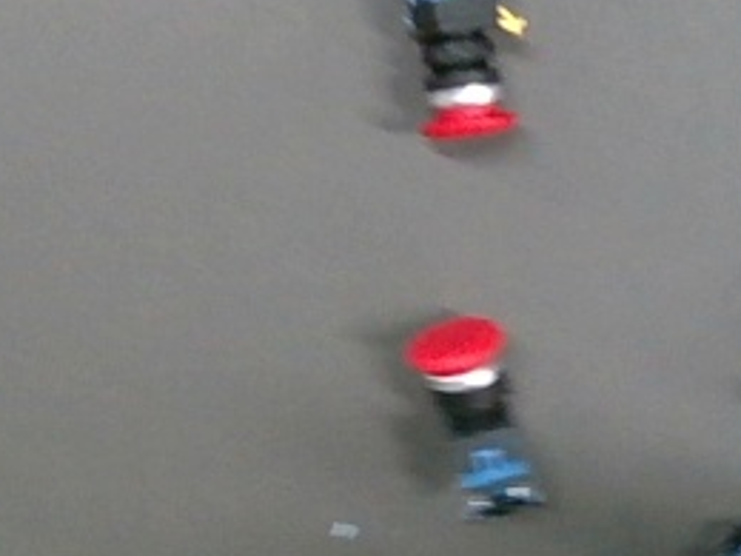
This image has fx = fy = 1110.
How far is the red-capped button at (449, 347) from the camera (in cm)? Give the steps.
Real size: about 4.1 cm
Edges: (406, 359), (505, 334)
Size in the image = sqrt((505 - 406)^2 + (359 - 334)^2) = 102 px
Depth = focal length * real size / size in the image = 1110 * 4.1 / 102 = 44.6 cm
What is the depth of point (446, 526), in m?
0.489
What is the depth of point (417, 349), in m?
0.448
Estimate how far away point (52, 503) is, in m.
0.489
